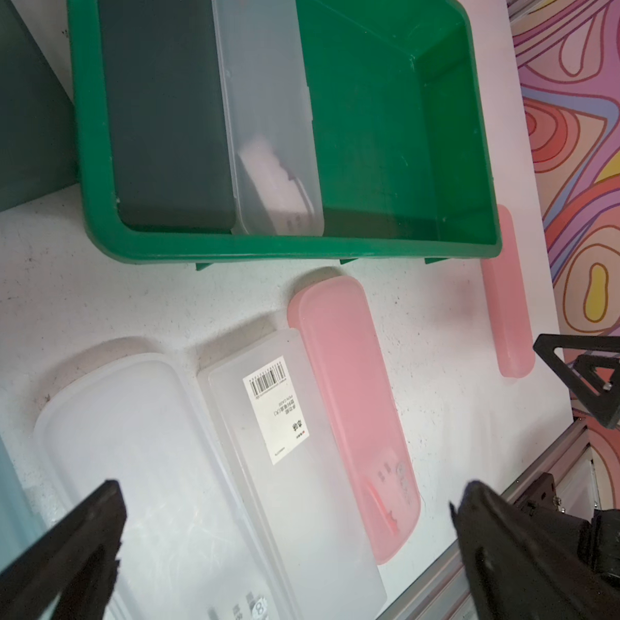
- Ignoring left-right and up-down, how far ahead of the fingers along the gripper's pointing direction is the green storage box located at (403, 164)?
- roughly 32.9 cm
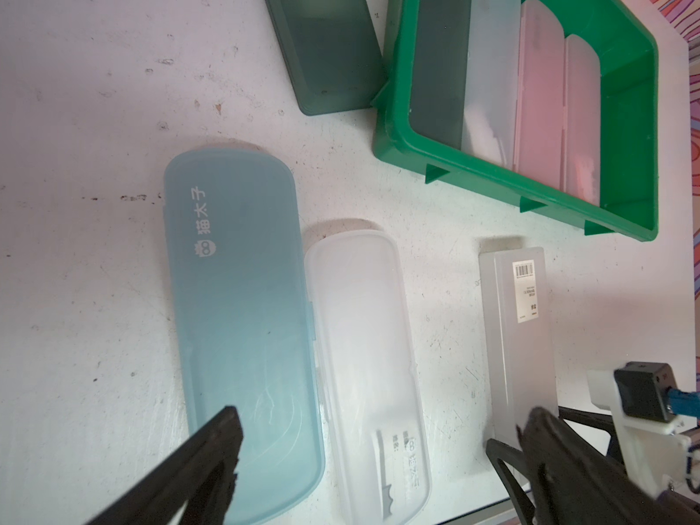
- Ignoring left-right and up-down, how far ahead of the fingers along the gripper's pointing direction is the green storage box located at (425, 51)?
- roughly 22.0 cm
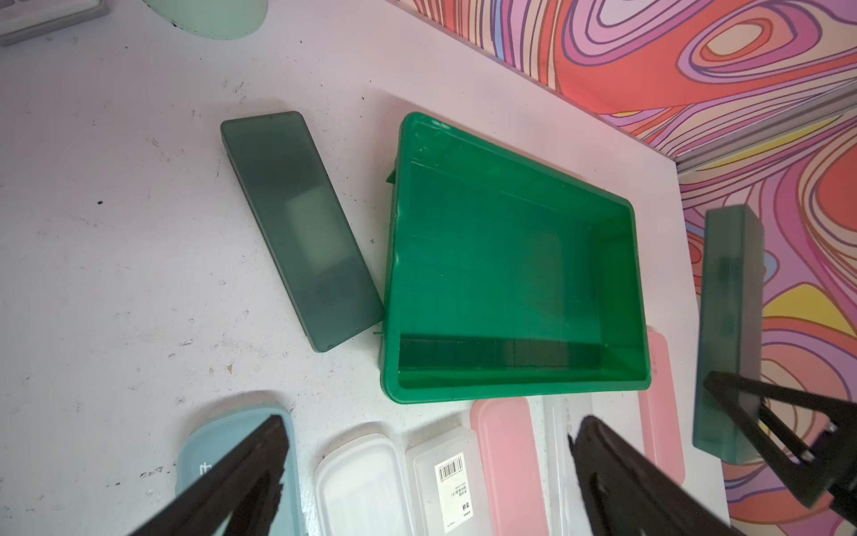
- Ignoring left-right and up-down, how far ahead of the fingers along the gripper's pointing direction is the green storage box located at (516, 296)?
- roughly 26.2 cm
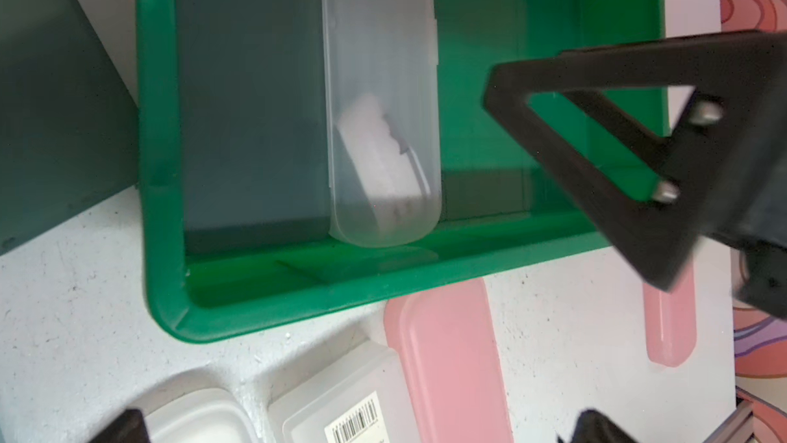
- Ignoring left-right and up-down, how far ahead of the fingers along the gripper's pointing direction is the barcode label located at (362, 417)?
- roughly 8.6 cm
